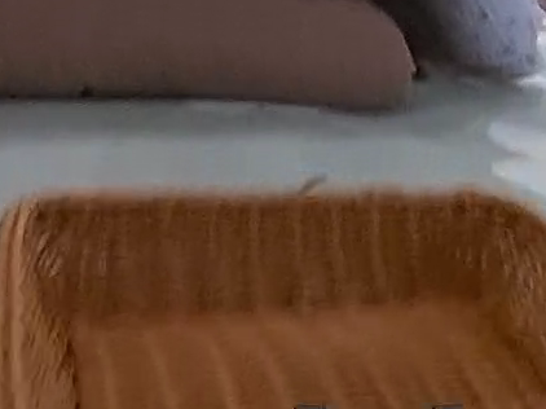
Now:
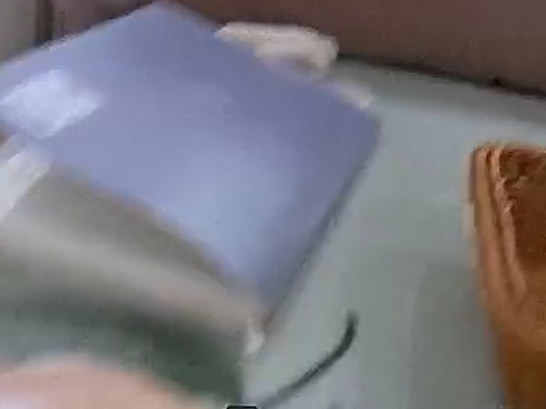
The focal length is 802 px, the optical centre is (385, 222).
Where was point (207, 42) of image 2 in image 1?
out of view
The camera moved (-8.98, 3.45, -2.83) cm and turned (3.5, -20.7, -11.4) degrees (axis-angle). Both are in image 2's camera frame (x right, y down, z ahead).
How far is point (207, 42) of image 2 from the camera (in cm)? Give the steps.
Same point in image 1: out of view, so can't triangulate
Depth ~ 52.4 cm
